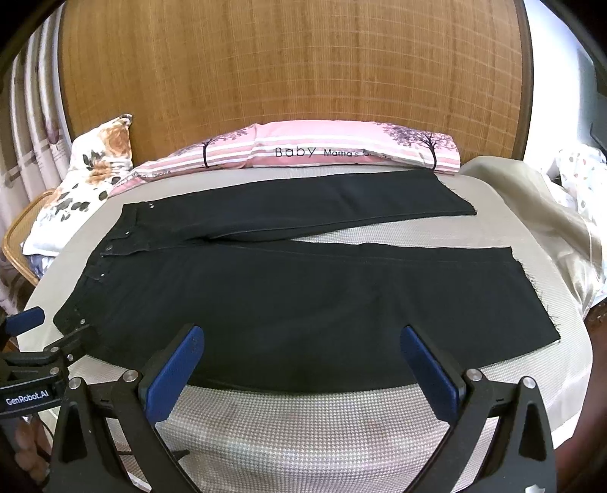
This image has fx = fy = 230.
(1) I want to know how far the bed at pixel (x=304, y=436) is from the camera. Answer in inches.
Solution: ~5.8 in
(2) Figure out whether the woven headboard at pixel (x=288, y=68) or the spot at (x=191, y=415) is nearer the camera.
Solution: the spot at (x=191, y=415)
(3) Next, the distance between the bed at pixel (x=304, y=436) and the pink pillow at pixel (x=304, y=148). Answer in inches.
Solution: ~20.6 in
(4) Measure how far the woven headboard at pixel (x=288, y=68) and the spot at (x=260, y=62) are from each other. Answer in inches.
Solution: ~3.5 in
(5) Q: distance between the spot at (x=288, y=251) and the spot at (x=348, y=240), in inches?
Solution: ~3.5 in
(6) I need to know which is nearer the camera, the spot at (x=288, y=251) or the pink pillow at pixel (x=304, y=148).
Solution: the spot at (x=288, y=251)
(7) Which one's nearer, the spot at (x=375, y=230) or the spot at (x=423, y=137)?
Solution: the spot at (x=375, y=230)
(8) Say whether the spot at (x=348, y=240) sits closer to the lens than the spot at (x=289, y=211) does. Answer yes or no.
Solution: yes
